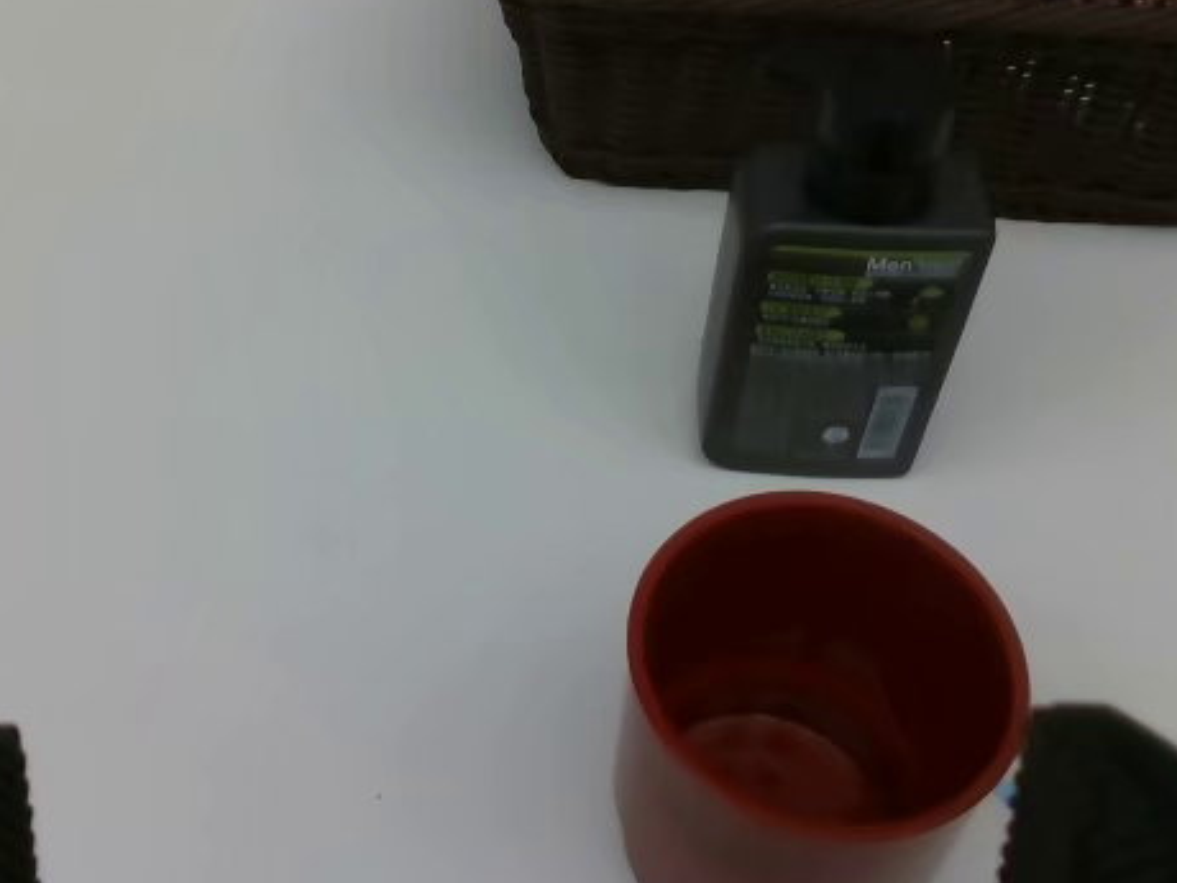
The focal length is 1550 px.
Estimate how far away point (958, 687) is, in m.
0.357
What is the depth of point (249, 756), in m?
0.411
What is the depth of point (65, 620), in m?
0.437
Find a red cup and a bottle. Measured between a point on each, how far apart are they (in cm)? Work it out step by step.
Red cup: at (830, 702), depth ≈ 40.4 cm
Bottle: at (858, 234), depth ≈ 39.8 cm
Offset in the image plane ≈ 12.1 cm
Depth offset = 40.4 − 39.8 = 0.6 cm
Distance = √(offset in the image plane² + depth offset²) = √(12.1² + 0.6²) = 12.1 cm
